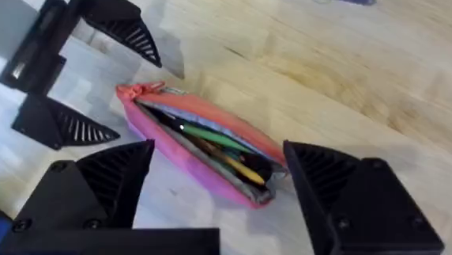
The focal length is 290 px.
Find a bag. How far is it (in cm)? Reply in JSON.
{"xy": [152, 100], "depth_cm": 32.0}
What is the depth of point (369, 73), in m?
0.370
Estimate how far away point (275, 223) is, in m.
0.374
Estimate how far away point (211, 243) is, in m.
0.096
